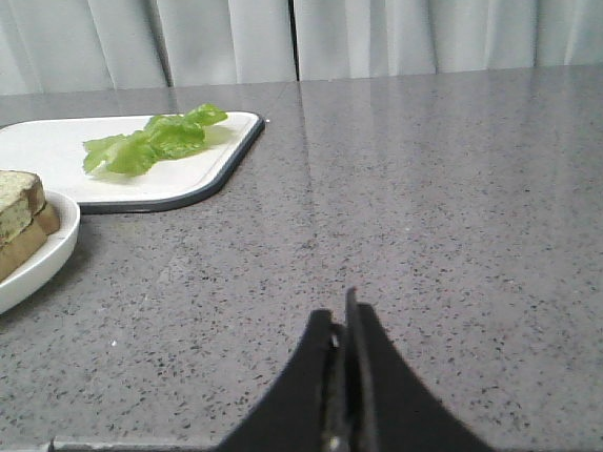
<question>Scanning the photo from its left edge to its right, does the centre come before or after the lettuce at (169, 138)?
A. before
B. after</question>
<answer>B. after</answer>
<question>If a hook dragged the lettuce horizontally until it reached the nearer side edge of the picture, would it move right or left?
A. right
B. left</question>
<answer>B. left</answer>
